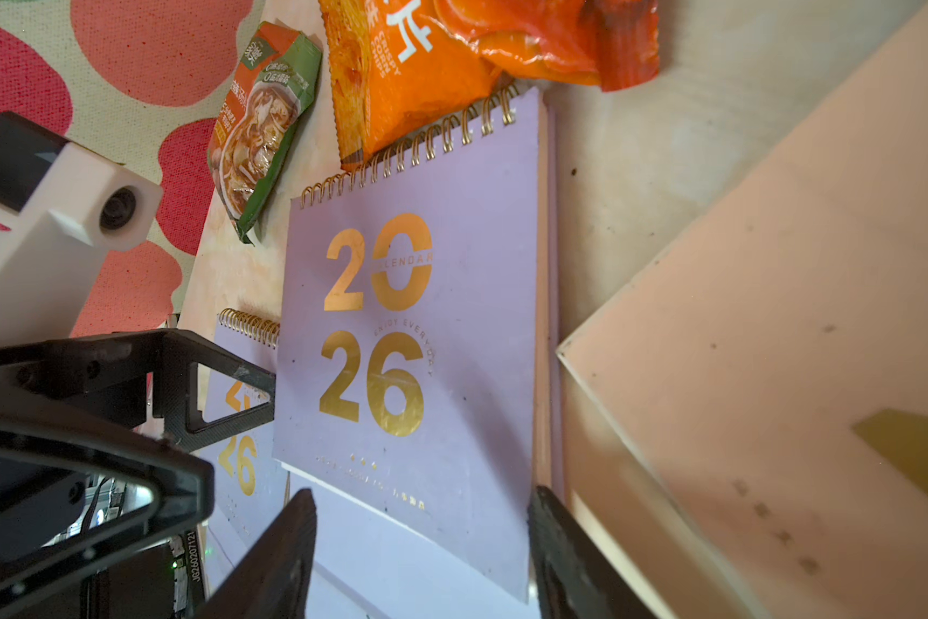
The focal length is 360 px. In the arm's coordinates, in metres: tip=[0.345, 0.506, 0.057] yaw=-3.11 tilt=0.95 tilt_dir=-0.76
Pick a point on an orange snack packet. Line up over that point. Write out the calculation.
Orange snack packet: pixel (402, 64)
Where the gripper would land: (474, 488)
Error right in the picture ≈ -0.016 m
Error up in the picture ≈ 0.135 m
Picture right, in the arm's axes = (cos(yaw), sin(yaw)) = (cos(-3.11), sin(-3.11)) = (-1.000, -0.032)
Picture up, in the arm's axes = (-sin(yaw), cos(yaw)) = (0.032, -1.000)
Move = error right × picture right + error up × picture up = -0.016 × (-1.000, -0.032) + 0.135 × (0.032, -1.000) = (0.020, -0.134) m
Target = tip + move = (0.345, 0.506) + (0.020, -0.134) = (0.365, 0.372) m
Distance to move = √(0.020² + (-0.134)²) = 0.135 m
Already lined up (within 0.02 m)? 0.135 ≥ 0.02, so no
